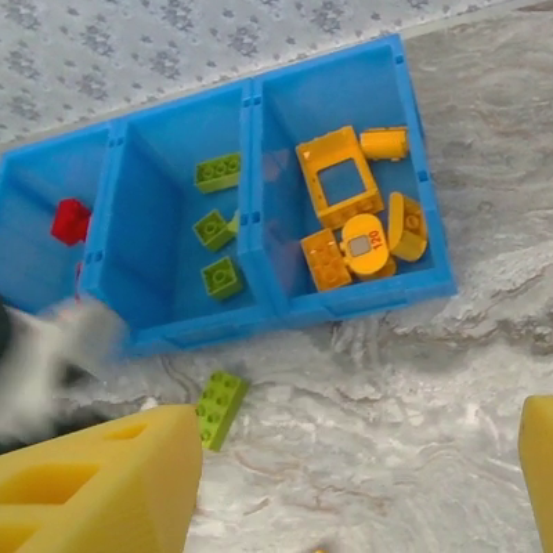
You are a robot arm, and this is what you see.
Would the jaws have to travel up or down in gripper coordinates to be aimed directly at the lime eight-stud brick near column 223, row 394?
down
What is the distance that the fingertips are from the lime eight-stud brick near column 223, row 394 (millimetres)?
417 millimetres
